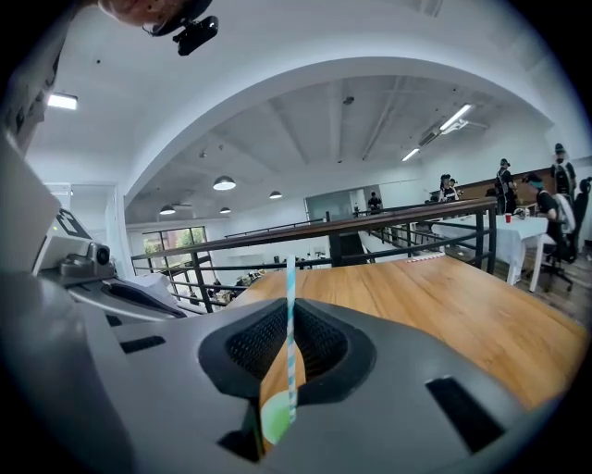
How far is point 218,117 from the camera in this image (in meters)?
1.015

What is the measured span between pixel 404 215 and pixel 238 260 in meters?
8.432

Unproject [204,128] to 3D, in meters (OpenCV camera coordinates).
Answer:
(-0.939, -1.093, 1.099)

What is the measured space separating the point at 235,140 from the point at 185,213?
3.830 m

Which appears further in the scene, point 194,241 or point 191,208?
point 194,241

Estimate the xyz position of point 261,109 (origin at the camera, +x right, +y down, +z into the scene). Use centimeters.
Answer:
(-74.3, -269.9, 242.3)

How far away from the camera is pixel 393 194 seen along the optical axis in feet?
17.239

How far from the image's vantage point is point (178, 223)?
5.132 meters

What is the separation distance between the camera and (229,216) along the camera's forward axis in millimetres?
7520

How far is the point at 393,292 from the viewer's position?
1.296 feet

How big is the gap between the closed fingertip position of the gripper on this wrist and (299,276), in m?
0.617

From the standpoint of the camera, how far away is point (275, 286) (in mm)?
626

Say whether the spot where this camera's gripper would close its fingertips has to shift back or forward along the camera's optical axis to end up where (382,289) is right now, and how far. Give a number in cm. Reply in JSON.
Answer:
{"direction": "forward", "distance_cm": 32.5}

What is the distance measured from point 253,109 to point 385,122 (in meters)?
3.490

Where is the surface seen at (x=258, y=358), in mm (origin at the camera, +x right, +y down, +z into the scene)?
(-23, 79, 70)

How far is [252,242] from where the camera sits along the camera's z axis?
38.48 inches

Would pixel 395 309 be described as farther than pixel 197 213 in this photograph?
No

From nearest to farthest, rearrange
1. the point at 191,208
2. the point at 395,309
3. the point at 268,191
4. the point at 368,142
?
the point at 395,309, the point at 368,142, the point at 191,208, the point at 268,191

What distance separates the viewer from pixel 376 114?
9.123 ft

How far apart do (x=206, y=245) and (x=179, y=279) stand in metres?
6.609

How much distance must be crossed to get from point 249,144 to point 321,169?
345.2cm

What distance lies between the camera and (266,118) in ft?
8.975

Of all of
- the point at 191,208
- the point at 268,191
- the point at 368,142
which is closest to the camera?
the point at 368,142

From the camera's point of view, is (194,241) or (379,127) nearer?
(379,127)

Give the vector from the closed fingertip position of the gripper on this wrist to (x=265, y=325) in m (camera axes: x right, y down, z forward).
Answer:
(-0.011, 0.002, -0.032)

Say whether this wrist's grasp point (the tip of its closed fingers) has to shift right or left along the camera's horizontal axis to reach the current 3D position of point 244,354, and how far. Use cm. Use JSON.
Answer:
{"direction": "left", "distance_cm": 2.1}

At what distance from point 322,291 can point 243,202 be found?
7.326 metres
